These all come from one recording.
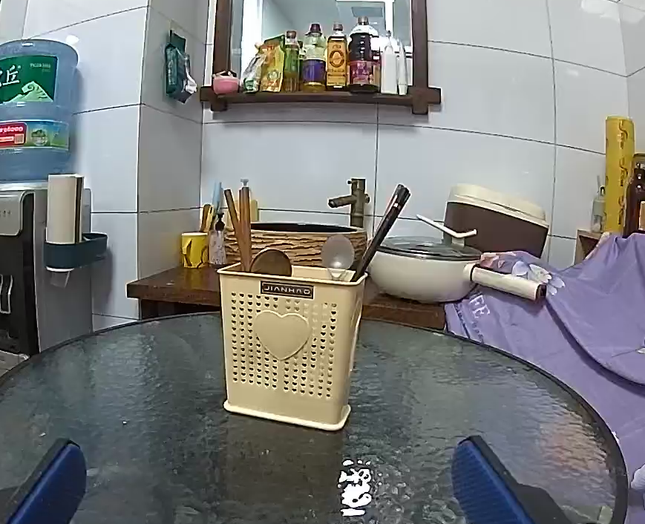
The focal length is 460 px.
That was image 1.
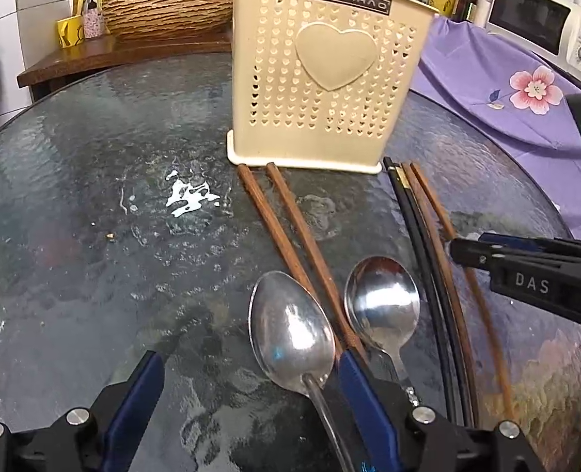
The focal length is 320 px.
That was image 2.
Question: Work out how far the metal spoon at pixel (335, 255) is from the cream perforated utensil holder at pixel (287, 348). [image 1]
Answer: about 112 mm

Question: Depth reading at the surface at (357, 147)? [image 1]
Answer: about 1454 mm

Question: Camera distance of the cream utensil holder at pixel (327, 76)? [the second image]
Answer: about 202 mm

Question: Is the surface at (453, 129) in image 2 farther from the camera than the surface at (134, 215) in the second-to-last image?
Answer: no

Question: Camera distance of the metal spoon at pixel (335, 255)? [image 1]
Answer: about 488 mm

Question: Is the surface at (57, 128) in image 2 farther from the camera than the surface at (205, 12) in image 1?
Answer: no

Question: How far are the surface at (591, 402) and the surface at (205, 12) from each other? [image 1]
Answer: about 1626 mm

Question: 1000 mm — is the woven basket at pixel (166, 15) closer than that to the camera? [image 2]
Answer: yes

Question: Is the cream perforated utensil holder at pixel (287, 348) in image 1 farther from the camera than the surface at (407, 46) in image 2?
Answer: yes

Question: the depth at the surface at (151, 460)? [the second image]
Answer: about 96 mm

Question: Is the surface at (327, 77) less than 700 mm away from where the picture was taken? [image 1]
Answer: no

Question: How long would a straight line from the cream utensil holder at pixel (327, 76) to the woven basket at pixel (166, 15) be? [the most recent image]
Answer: about 647 mm

